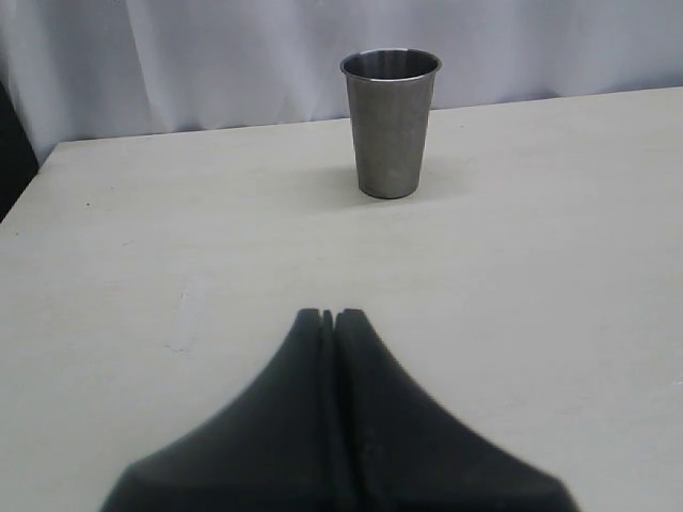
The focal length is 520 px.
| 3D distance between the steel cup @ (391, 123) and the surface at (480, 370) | 9 inches. |
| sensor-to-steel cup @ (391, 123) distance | 18 inches. |
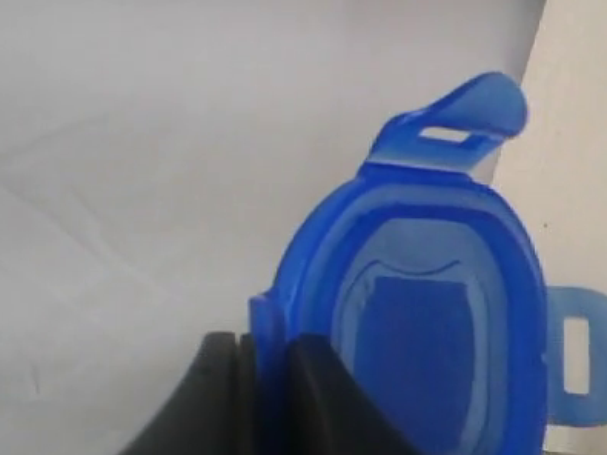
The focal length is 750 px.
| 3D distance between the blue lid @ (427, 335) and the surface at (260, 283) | 12 inches. |
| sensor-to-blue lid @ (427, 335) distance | 6 inches. |
